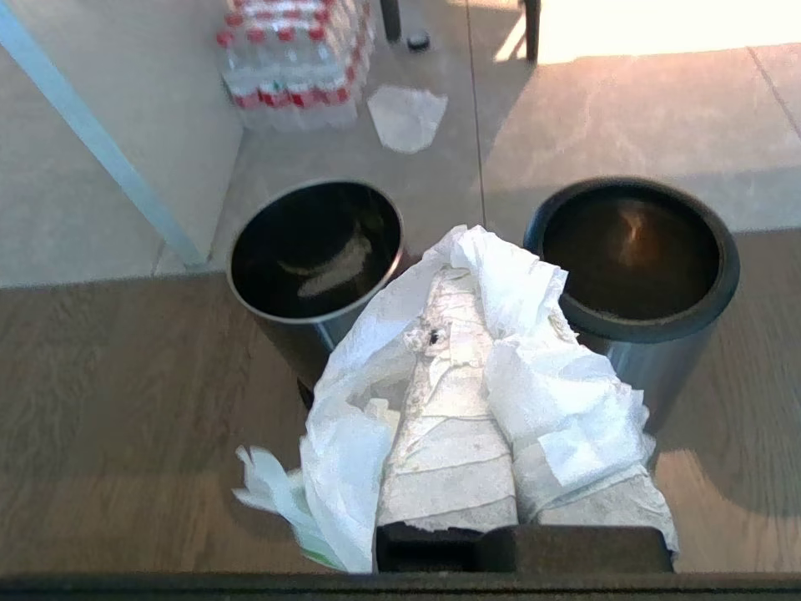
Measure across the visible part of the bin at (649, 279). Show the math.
True size ≈ 21.1 cm
Edges: (575, 183), (702, 348)
Size in pixels = √((702 − 575)² + (348 − 183)²) = 208 px
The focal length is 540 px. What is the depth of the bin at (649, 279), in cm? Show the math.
Distance from the camera = focal length × true size / size in pixels = 540 × 21.1 / 208 = 54.8 cm
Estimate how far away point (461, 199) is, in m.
0.999
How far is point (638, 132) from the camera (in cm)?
105.1
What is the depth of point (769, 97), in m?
1.072
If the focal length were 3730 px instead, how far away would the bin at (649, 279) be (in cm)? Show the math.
Distance from the camera = focal length × true size / size in pixels = 3730 × 21.1 / 208 = 378.4 cm
